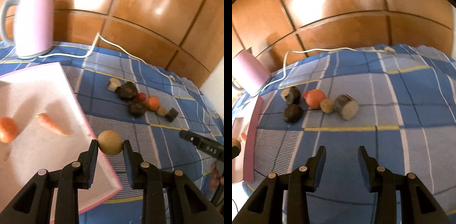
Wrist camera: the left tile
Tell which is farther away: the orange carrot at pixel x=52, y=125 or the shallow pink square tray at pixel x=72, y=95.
shallow pink square tray
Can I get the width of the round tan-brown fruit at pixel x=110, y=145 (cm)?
2.6
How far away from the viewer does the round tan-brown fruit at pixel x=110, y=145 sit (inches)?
4.4
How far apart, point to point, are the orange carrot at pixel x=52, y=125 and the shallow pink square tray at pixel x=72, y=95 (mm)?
64
